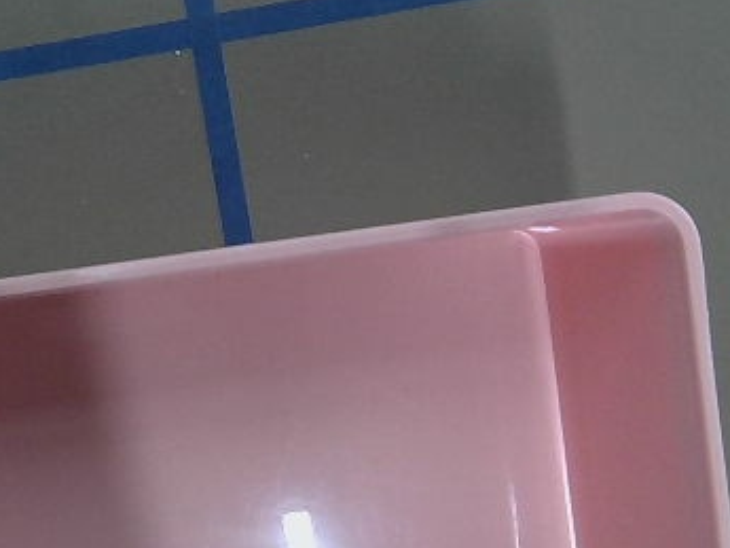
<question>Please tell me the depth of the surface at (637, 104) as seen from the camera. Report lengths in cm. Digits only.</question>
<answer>35.7</answer>
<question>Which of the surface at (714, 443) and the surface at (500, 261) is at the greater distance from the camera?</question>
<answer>surface at (500, 261)</answer>
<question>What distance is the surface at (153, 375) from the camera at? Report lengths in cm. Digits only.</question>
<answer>34.3</answer>
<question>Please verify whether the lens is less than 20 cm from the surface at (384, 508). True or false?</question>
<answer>false</answer>
